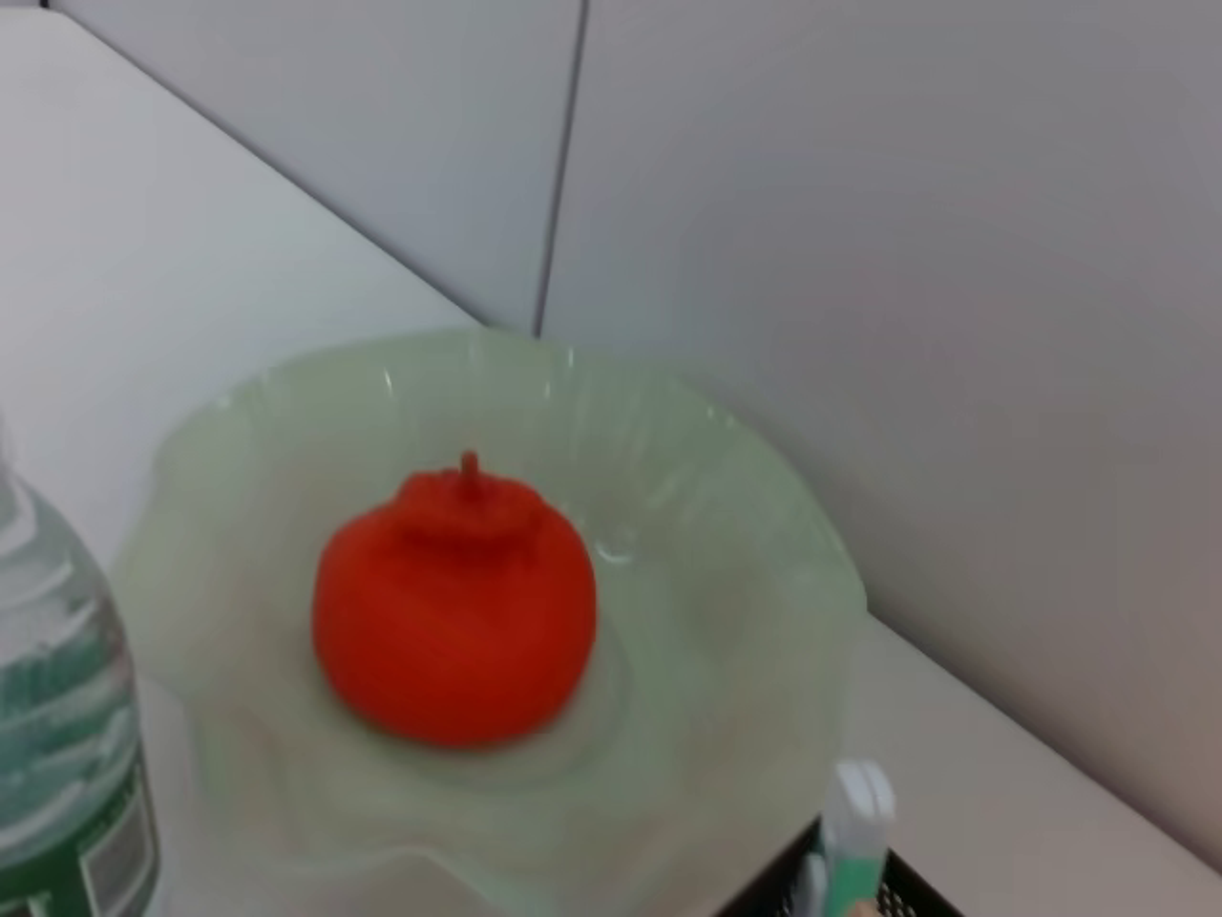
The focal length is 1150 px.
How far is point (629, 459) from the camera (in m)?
0.419
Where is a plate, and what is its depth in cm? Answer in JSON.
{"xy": [764, 572], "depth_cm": 38.0}
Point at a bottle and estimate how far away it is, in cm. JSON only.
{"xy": [58, 763], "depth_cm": 21.9}
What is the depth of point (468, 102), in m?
0.475
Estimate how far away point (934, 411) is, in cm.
38.5
